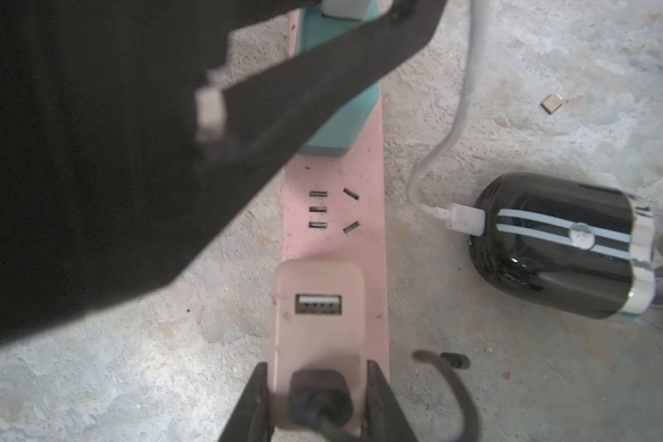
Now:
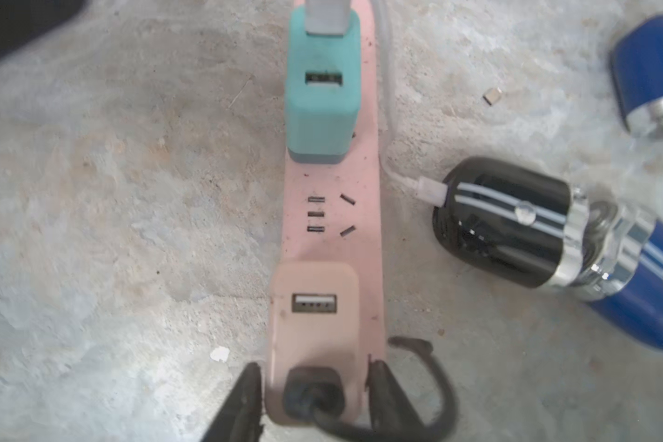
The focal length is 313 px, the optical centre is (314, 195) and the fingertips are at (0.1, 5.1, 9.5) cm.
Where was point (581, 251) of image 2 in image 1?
[656, 275]
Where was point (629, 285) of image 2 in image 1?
out of view
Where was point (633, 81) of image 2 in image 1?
out of view
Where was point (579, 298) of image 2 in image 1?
out of view
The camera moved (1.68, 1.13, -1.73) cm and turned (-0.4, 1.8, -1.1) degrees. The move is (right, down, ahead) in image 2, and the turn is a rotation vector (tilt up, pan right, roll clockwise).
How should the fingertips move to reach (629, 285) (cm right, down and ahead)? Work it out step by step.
In image 1: out of view, so can't triangulate
Depth by eye ≈ 15.2 cm
Right of the camera ≈ 15.4 cm
Down from the camera ≈ 4.0 cm
Offset = (right, down, depth) − fingertips = (15.4, 4.0, 15.2) − (0.1, 5.1, 9.5) = (15.3, -1.1, 5.7) cm
Between the fingers? no
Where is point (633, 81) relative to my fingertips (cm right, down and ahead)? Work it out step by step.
In image 1: out of view, so can't triangulate
Depth by eye ≈ 19.3 cm
Right of the camera ≈ 19.7 cm
Down from the camera ≈ -6.6 cm
Offset = (right, down, depth) − fingertips = (19.7, -6.6, 19.3) − (0.1, 5.1, 9.5) = (19.6, -11.7, 9.8) cm
Between the fingers? no
